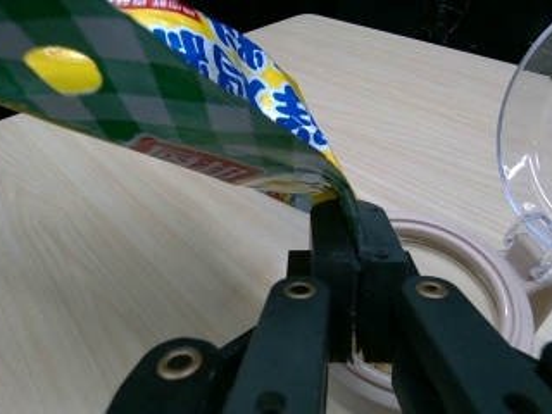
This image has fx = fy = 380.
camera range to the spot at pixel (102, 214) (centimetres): 31.3
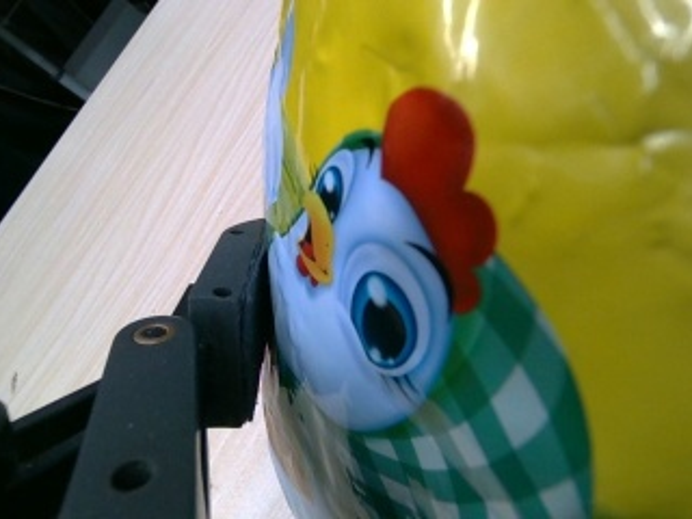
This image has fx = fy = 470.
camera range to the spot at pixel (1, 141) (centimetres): 144.6
